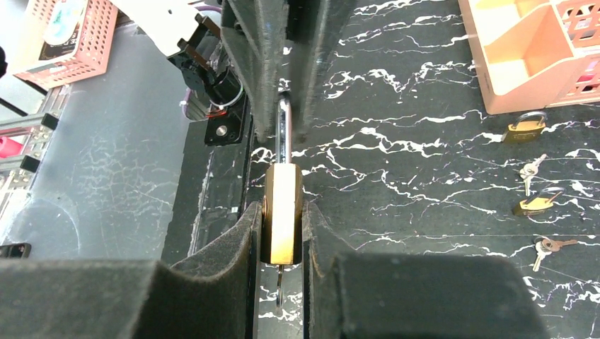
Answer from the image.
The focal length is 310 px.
**If a scanner moves across this frame right to left, which of the small key seen at <543, 252> or the brass padlock seen at <281, 204> gets scanned earlier?**
the small key

**Suppose the small padlock seen at <523, 131> and the brass padlock seen at <281, 204> were shifted, keeping their distances from the camera, so it looked straight through both. Which would be at the back, the small padlock seen at <523, 131> or the brass padlock seen at <281, 204>?**
the small padlock

**If the image were flipped so that up becomes down, which side of the brass padlock seen at <281, 204> would the small padlock seen at <523, 131> be on, left or right?**
right

**If this photo were flipped top-to-bottom, on which side would the small padlock seen at <523, 131> appear, right or left?**
right

**To focus on the brass padlock seen at <281, 204> instead of the small key seen at <543, 252>, should a photographer set the lens nearer or farther?**
nearer

**Scanning upward from the bottom edge of the image, which of the small padlock seen at <523, 131> or the small key seen at <543, 252> do you hit first?**
the small key

